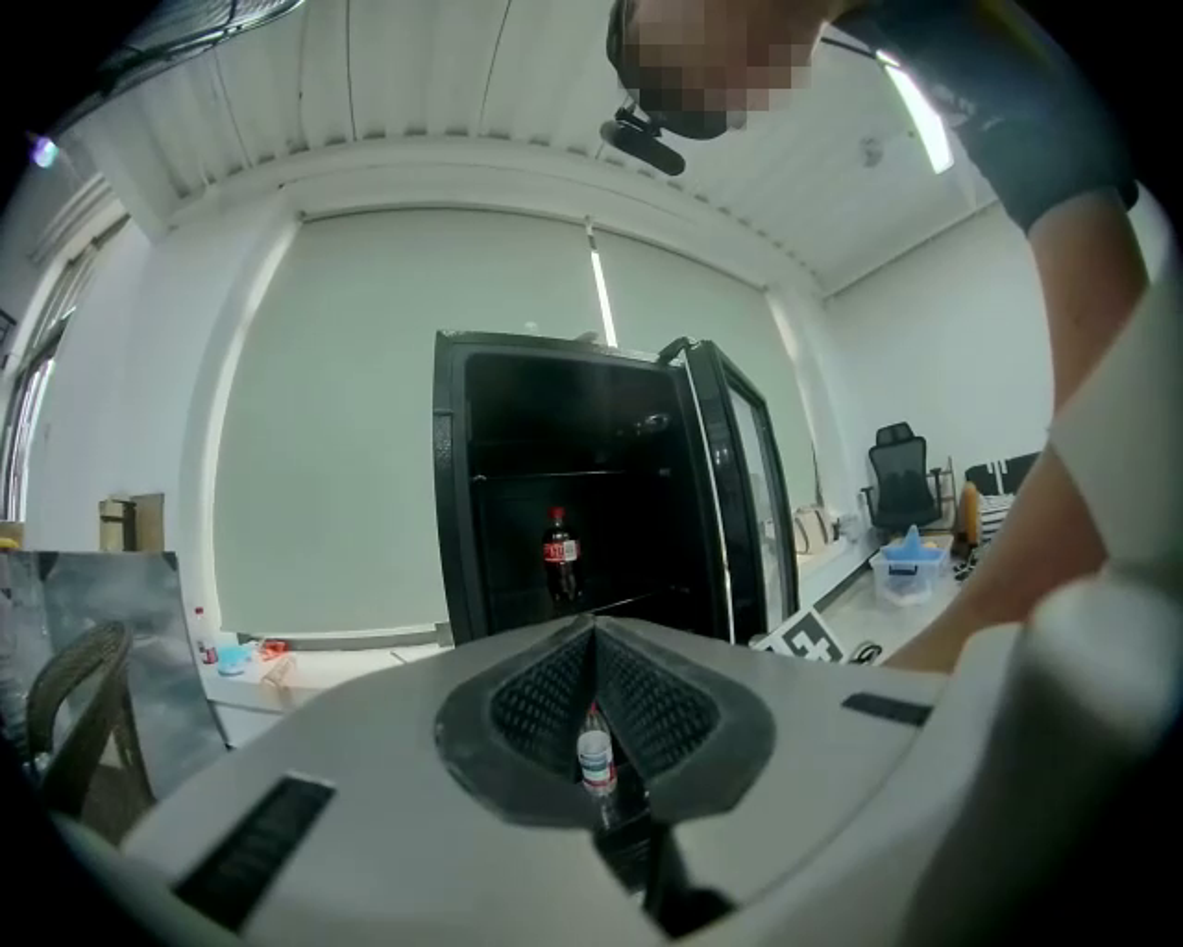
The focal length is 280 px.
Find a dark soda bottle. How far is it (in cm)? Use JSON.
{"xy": [561, 544], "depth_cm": 44.4}
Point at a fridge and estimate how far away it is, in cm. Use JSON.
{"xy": [658, 459], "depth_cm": 44.8}
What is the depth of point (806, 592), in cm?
114.4
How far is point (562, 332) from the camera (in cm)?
117.5
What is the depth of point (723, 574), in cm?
37.4
